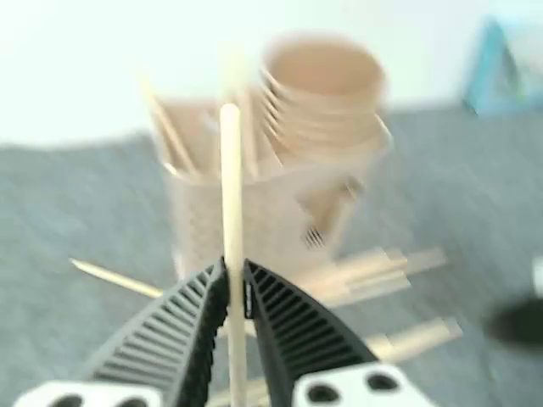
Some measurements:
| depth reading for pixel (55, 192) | 41 centimetres |
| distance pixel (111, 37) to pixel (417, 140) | 38 centimetres |
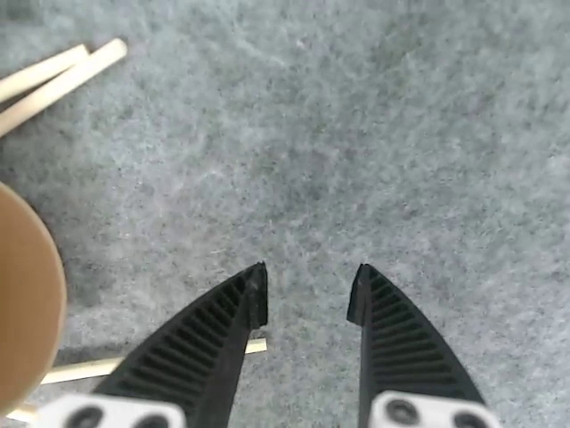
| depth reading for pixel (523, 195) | 14 centimetres |
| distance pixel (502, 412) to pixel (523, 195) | 9 centimetres |
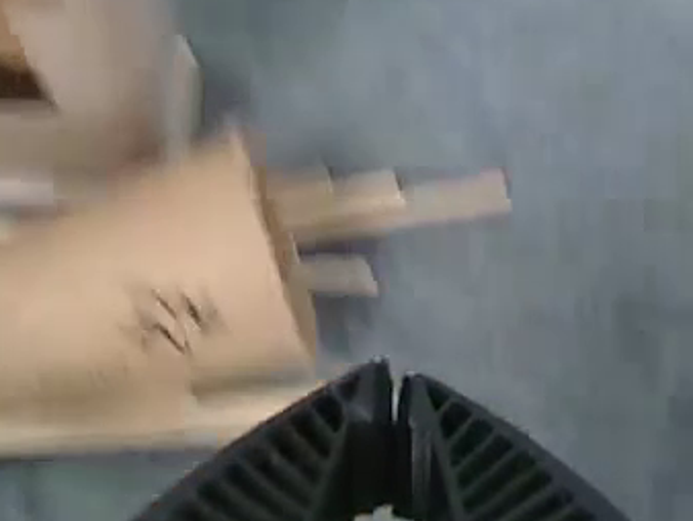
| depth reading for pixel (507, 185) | 32 centimetres |
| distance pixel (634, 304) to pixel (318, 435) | 21 centimetres |
